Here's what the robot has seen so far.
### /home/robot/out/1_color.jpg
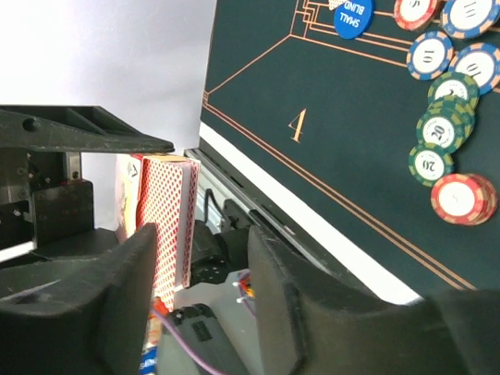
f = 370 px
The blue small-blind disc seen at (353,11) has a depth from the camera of 372 millimetres.
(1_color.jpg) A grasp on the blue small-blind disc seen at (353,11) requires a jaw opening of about 45 millimetres.
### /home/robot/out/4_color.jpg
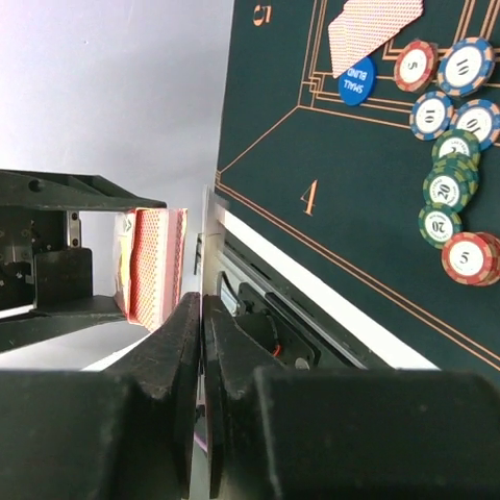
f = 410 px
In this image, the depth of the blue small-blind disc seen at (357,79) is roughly 413 millimetres.
